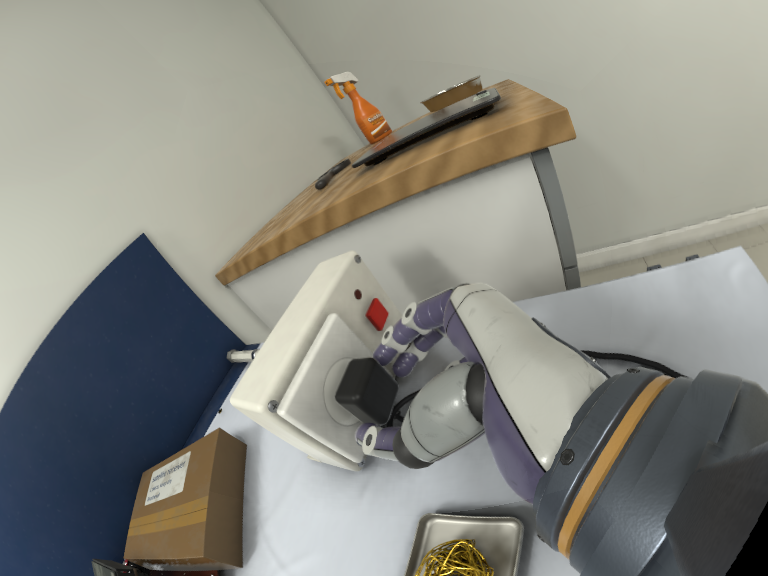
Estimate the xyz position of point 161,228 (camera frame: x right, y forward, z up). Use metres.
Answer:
(-0.421, 0.430, 0.113)

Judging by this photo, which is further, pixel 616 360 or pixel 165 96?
pixel 165 96

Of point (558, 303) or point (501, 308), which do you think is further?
point (558, 303)

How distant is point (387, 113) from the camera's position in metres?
0.964

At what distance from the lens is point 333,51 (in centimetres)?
82.8

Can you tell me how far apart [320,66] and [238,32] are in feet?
1.183

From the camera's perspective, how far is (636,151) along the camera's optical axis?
70.3 cm

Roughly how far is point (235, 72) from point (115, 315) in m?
0.724

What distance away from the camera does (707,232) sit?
701mm

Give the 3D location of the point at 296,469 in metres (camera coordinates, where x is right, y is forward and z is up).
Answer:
(-0.085, 0.234, -0.175)

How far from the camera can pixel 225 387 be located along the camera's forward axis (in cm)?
44.4

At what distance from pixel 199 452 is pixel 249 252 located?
303 mm

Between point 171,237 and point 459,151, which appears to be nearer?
point 459,151

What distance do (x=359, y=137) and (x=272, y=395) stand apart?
113.0 cm

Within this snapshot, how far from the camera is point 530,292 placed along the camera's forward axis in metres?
0.324

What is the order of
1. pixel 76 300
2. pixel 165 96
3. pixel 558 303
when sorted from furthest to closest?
1. pixel 165 96
2. pixel 76 300
3. pixel 558 303

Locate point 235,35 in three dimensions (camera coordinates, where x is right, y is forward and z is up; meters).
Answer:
(-0.482, 0.599, 0.819)

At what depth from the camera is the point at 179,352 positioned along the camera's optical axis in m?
0.413

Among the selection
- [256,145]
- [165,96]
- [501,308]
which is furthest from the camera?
[256,145]

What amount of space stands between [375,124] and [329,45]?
1.723 ft

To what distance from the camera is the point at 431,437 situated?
9.6 cm

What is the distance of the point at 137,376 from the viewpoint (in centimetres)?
33.8

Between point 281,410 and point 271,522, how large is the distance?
0.513 feet
